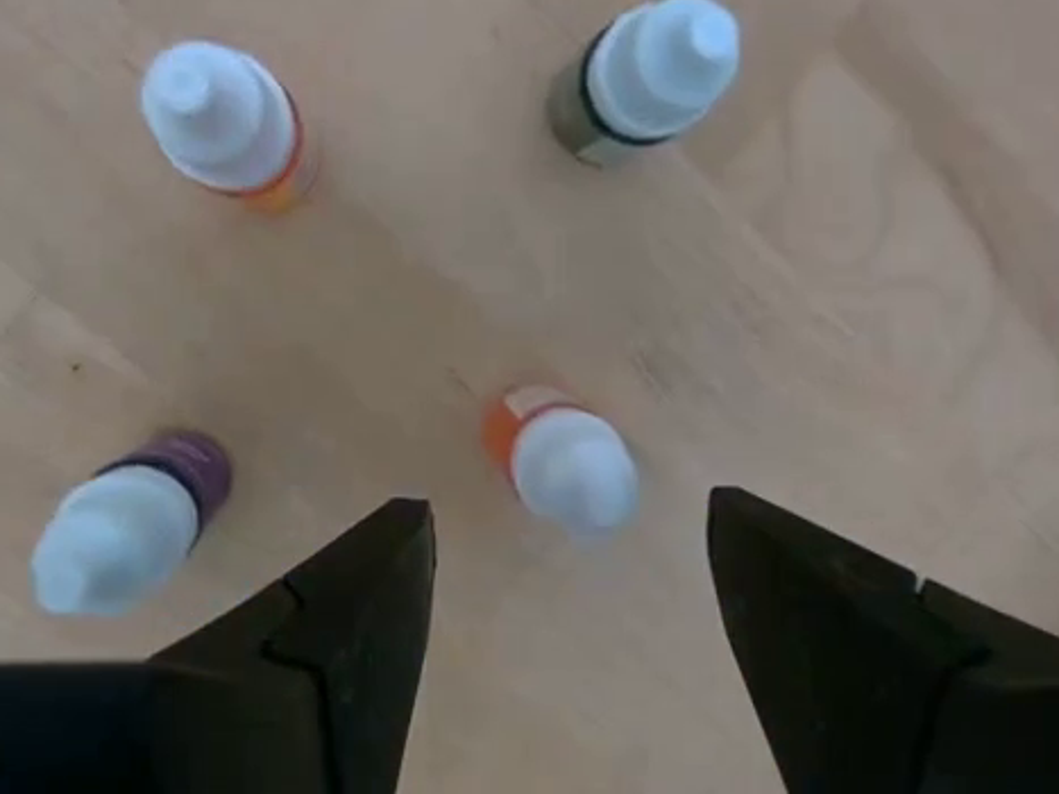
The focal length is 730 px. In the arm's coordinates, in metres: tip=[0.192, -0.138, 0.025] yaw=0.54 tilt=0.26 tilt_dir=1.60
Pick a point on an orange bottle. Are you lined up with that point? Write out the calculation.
Orange bottle: pixel (561, 461)
Going straight down, the gripper lands at: (572, 514)
Gap right in the picture ≈ -0.003 m
Gap up in the picture ≈ 0.010 m
Picture right, in the arm's axes = (cos(yaw), sin(yaw)) = (cos(0.54), sin(0.54)) = (0.858, 0.514)
Picture up, in the arm's axes = (-sin(yaw), cos(yaw)) = (-0.514, 0.858)
Move = gap right * picture right + gap up * picture up = -0.003 * (0.858, 0.514) + 0.010 * (-0.514, 0.858) = (-0.008, 0.007) m
Goal = tip + move = (0.192, -0.138) + (-0.008, 0.007) = (0.184, -0.131) m
Distance to move = sqrt((-0.008)^2 + 0.007^2) = 0.011 m
Lined up (within 0.02 m)? 0.011 < 0.02, so yes
